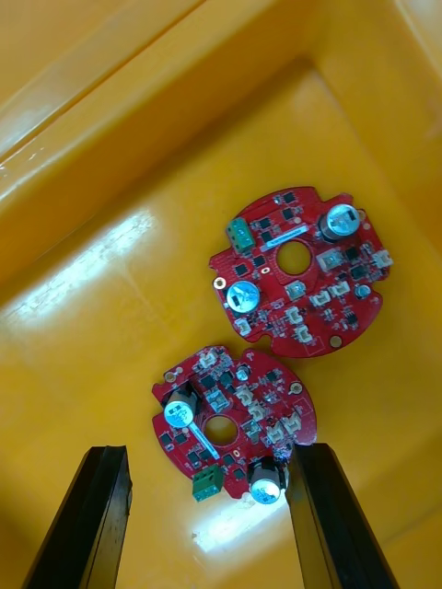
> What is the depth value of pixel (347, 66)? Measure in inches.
roughly 6.7 in
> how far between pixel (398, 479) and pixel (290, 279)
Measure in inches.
roughly 5.6 in
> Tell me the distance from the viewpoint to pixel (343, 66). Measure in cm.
roughly 17.3 cm
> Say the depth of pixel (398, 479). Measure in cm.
roughly 21.8 cm
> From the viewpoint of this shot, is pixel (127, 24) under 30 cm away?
yes
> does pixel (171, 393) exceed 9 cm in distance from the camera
yes
